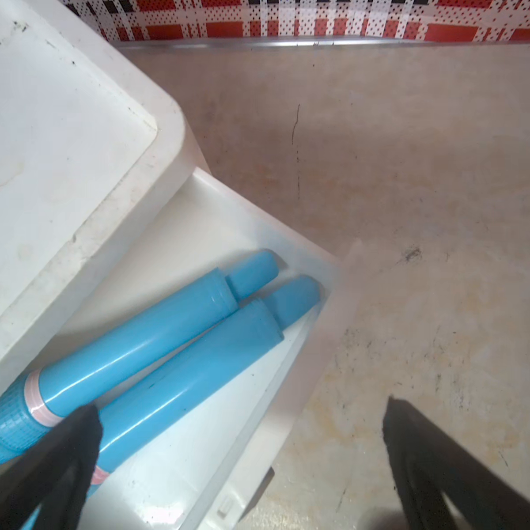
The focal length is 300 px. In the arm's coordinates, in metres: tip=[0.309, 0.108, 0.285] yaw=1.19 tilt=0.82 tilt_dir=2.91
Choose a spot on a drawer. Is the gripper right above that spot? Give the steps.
Drawer: pixel (294, 366)
Spot straight below the gripper: (258, 410)
Error right in the picture ~ 0.019 m
Error up in the picture ~ 0.020 m
Picture right, in the arm's axes = (cos(yaw), sin(yaw)) = (cos(1.19), sin(1.19)) = (0.372, 0.928)
Picture up, in the arm's axes = (-sin(yaw), cos(yaw)) = (-0.928, 0.372)
Move = error right * picture right + error up * picture up = 0.019 * (0.372, 0.928) + 0.020 * (-0.928, 0.372) = (-0.011, 0.025) m
New position = tip + move = (0.309, 0.108) + (-0.011, 0.025) = (0.298, 0.133) m
Distance to move = sqrt((-0.011)**2 + 0.025**2) = 0.027 m
Lined up (within 0.02 m)? 0.027 >= 0.02, so no
